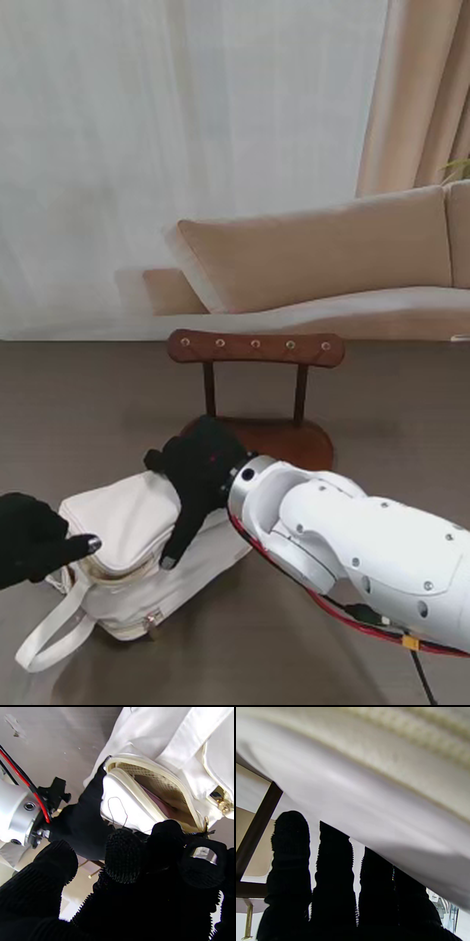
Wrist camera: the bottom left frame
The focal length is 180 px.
How far off is the point at 88,721 from whoever took this picture? Roughly is fine. Use a full sentence.

The point at 88,721 sits 30 cm from the camera.

Depth estimate for the point at 44,793, please. Roughly is fine. Use a full sentence.

The camera's distance to the point at 44,793 comes out to 28 cm.

How far into the scene is the point at 205,862, counting from the camera? Roughly is fine. Use a full sentence.

The distance from the camera to the point at 205,862 is 9 cm.

The point at 87,714 is it farther from camera than the point at 70,749? Return a boolean.

false

Let me know the depth of the point at 89,767. Roughly is fine. Use a full sentence.

Measured from the camera, the point at 89,767 is 42 cm away.

How far is the point at 61,748 from where the picture was taken? Roughly is fine. Use a full sentence.

The camera is separated from the point at 61,748 by 42 cm.

